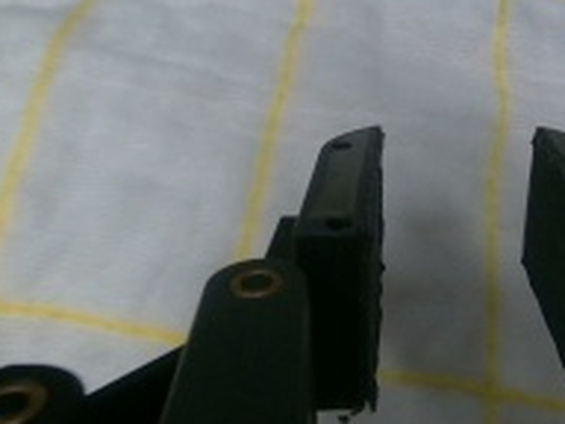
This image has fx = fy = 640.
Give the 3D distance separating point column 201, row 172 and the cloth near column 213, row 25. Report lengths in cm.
3.8
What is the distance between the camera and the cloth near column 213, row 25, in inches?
5.8
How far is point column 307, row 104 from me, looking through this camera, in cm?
13.5
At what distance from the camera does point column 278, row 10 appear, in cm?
14.6
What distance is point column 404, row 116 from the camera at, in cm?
13.2
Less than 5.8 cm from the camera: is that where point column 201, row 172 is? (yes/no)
No
